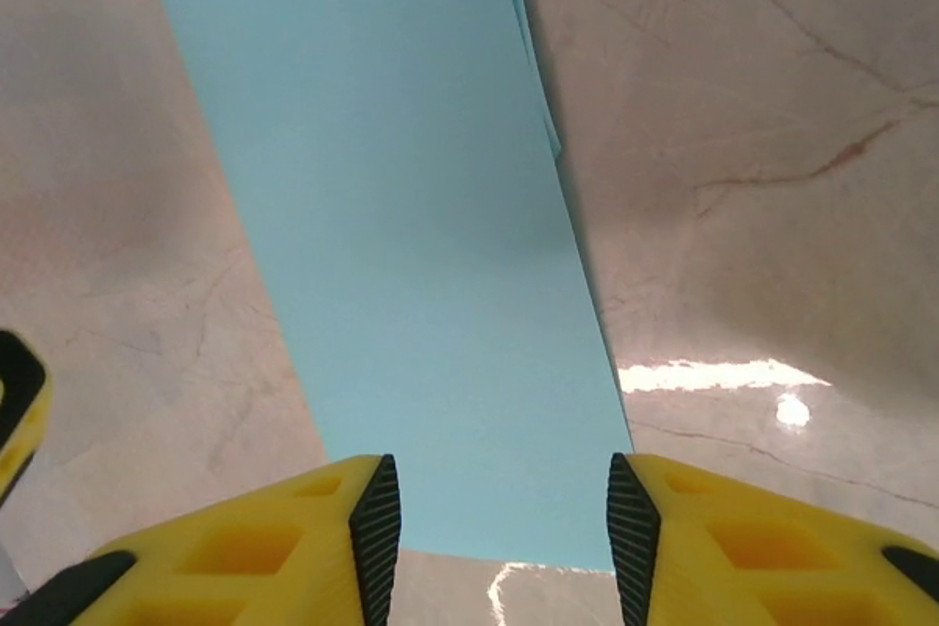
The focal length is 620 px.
**Question:** pointing at the turquoise paper @ (341, 16): required horizontal and vertical move
Answer in mm. Count left and down as positive.
**Answer:** (34, -60)

**Question:** What's the depth to the turquoise paper @ (341, 16)? Answer in mm.
**Answer:** 130

